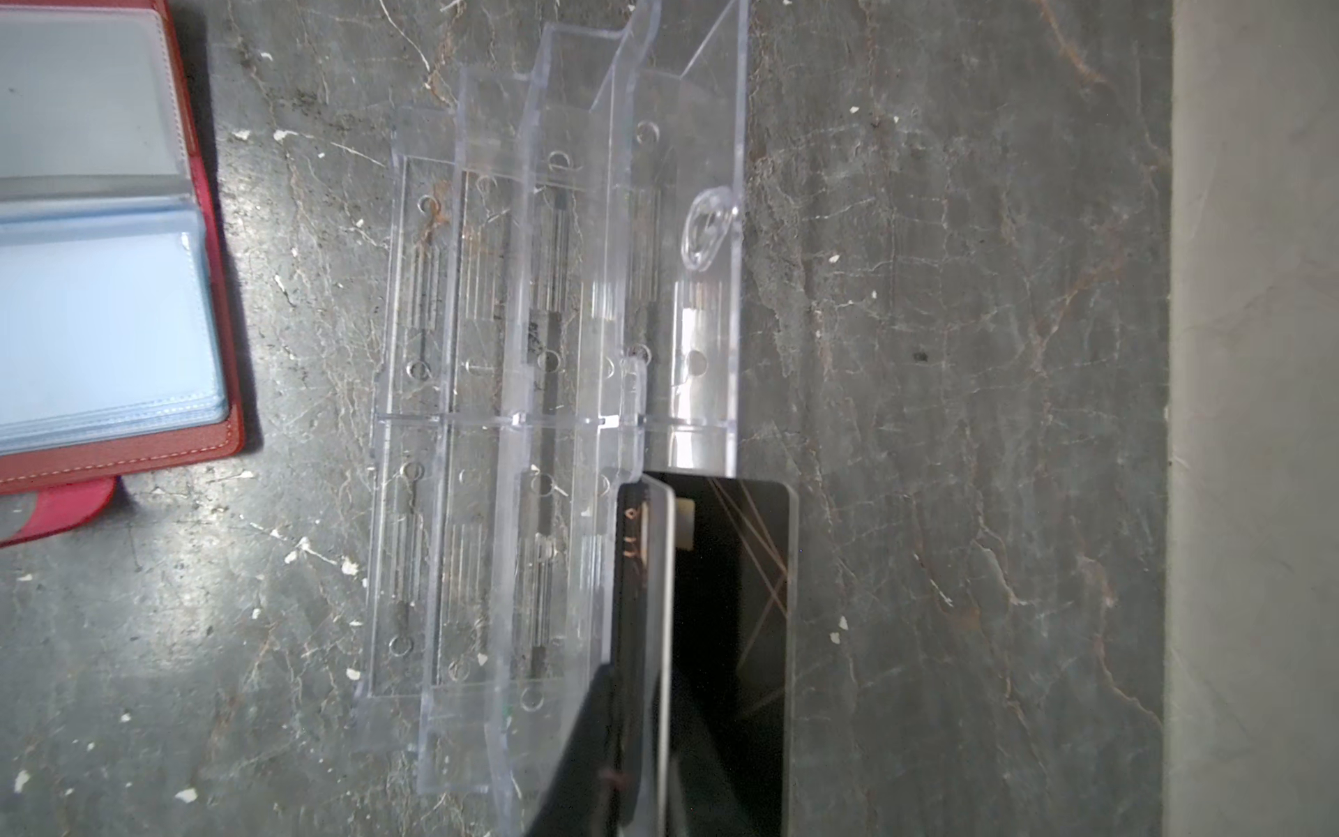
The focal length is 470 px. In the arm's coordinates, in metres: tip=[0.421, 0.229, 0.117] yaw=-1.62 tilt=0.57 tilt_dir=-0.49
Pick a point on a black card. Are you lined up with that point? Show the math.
Black card: at (731, 579)
Going straight down, the gripper lands at: (636, 688)
Offset right in the picture: about 0.020 m
Offset up in the picture: about 0.019 m
Picture right, in the arm's axes = (cos(yaw), sin(yaw)) = (cos(-1.62), sin(-1.62)) = (-0.049, -0.999)
Picture up, in the arm's axes = (-sin(yaw), cos(yaw)) = (0.999, -0.049)
Move = offset right * picture right + offset up * picture up = 0.020 * (-0.049, -0.999) + 0.019 * (0.999, -0.049) = (0.018, -0.021) m
New position = tip + move = (0.421, 0.229) + (0.018, -0.021) = (0.439, 0.208) m
Length of the move = sqrt(0.018^2 + (-0.021)^2) = 0.028 m
Lined up (within 0.02 m)? 0.028 >= 0.02, so no
